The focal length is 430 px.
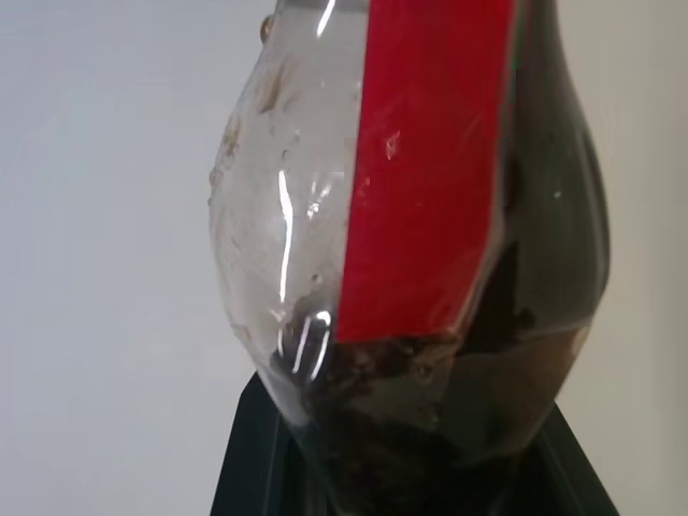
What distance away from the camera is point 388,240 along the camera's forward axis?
78 millimetres

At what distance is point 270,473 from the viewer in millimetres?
59

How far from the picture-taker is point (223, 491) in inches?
2.24

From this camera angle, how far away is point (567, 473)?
6.3cm

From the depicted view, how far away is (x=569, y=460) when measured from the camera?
0.07 metres

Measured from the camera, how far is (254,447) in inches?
2.39

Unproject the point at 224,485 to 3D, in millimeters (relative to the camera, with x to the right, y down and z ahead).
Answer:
(-16, 31, 57)

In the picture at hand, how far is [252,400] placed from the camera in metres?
0.07

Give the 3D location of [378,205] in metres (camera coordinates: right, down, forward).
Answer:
(0.006, -0.010, 0.080)

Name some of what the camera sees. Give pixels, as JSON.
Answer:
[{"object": "drink", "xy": [452, 398]}]

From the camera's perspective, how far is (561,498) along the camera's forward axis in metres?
0.06
